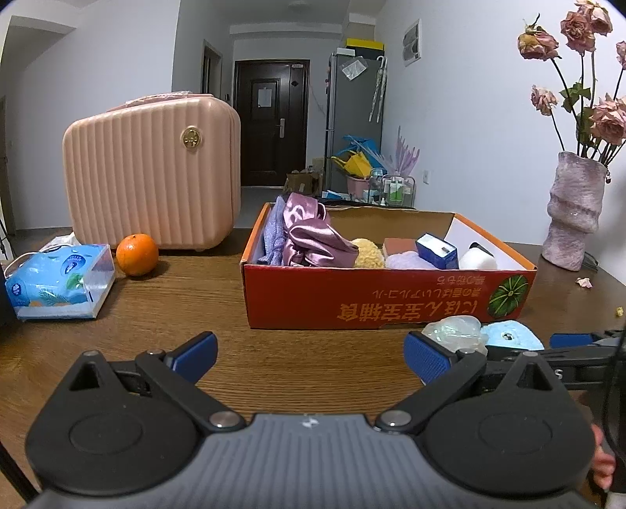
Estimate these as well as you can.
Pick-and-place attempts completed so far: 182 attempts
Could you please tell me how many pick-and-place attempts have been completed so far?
So far, 182 attempts have been completed.
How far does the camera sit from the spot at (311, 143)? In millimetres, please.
4390 mm, roughly.
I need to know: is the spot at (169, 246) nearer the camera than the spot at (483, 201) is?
Yes.
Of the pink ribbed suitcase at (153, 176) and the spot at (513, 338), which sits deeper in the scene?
The pink ribbed suitcase, it's more distant.
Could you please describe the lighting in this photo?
Bright and fairly even indoors
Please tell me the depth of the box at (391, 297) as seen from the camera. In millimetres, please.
Approximately 266 mm.
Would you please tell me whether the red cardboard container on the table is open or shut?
Open at the top
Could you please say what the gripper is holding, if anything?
Nothing, it is empty
